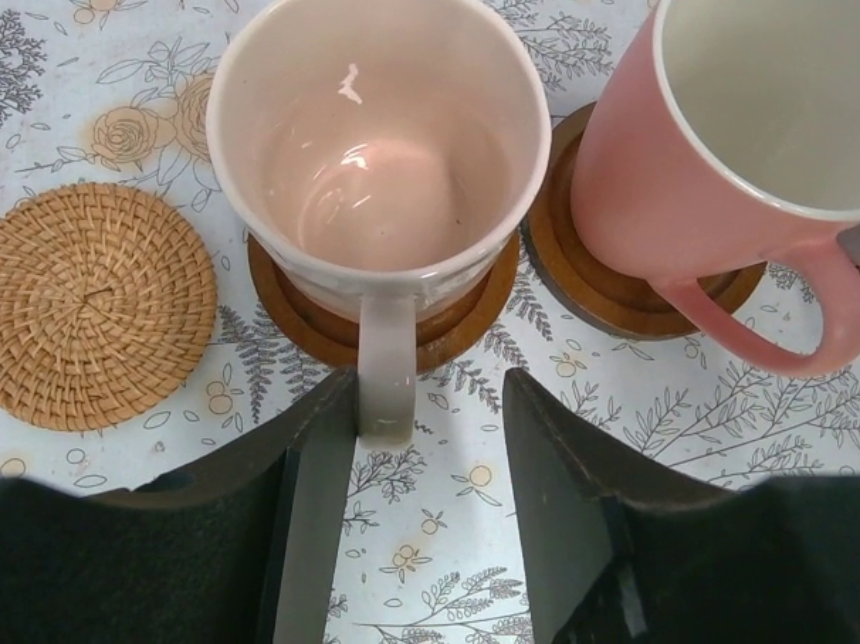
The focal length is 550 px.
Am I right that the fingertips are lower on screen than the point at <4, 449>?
no

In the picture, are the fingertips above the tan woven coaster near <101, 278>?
no

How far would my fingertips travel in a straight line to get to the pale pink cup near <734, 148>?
153 millimeters

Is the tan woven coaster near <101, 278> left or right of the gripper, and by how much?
left 130 millimeters

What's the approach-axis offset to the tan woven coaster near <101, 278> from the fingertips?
66 millimeters

